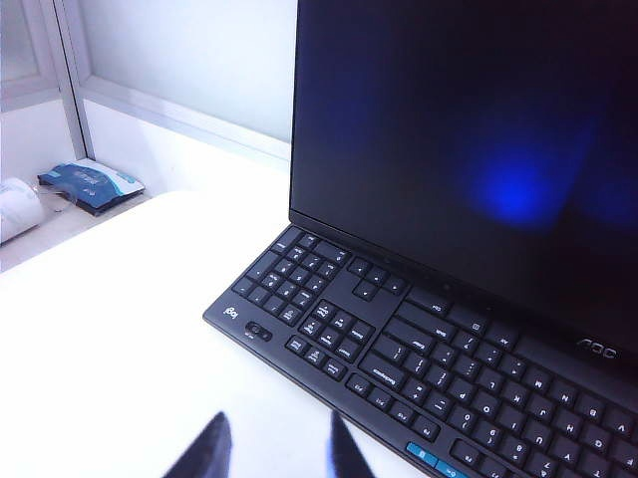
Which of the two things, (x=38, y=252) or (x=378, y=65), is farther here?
(x=38, y=252)

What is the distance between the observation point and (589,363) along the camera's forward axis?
14.21 inches

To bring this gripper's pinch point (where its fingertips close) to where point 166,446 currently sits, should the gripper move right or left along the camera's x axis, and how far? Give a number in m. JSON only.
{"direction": "left", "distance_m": 0.107}

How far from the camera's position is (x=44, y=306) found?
43.9cm

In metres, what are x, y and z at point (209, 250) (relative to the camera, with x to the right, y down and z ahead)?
(-0.135, 0.015, 0.533)

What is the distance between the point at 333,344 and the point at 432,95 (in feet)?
0.717

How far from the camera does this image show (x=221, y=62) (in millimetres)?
555

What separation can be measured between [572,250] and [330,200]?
0.205 m

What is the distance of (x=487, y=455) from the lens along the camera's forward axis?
32.6 cm

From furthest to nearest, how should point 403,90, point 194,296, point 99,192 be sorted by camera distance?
point 99,192
point 194,296
point 403,90

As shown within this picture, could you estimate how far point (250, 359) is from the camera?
40.7 centimetres

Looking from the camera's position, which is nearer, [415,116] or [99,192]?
[415,116]

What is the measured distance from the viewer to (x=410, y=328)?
0.400m

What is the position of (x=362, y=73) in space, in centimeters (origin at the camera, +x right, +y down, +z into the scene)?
(2.9, -12.5, 34.6)

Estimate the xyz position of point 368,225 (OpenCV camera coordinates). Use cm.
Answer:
(4.0, -1.1, 41.8)

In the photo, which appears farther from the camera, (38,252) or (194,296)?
(38,252)

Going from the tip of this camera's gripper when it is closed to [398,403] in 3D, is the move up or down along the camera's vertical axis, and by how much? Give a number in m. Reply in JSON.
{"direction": "down", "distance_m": 0.093}

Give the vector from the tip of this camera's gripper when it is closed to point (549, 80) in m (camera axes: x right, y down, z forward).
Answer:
(0.146, -0.133, 0.183)

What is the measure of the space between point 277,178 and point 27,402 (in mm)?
343

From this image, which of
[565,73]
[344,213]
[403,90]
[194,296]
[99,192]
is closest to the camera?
[565,73]

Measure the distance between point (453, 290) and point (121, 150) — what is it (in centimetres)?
56.9

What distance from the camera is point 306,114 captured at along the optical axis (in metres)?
0.394

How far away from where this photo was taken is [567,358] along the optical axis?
1.209ft

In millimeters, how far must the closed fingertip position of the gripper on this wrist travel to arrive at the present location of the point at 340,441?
14

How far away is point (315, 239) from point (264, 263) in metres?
0.061

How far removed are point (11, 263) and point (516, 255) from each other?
0.582 metres

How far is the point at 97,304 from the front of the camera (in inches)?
17.61
